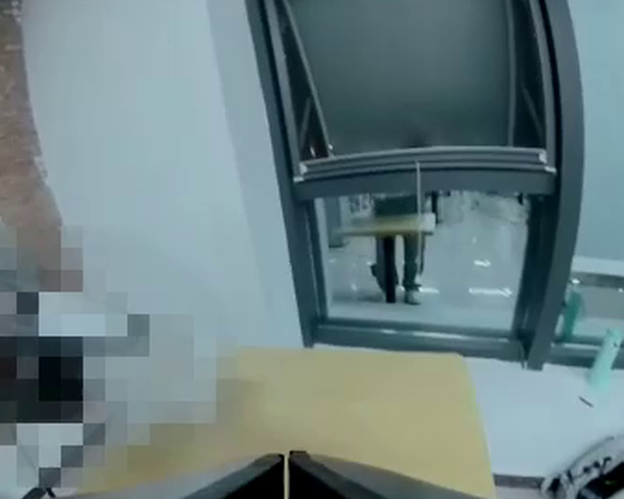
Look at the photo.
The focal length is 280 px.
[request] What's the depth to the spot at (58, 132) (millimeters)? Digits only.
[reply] 999
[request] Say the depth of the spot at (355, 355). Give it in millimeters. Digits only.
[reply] 534
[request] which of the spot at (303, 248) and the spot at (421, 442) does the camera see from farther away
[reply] spot at (303, 248)
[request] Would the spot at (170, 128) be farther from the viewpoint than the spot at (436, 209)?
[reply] no
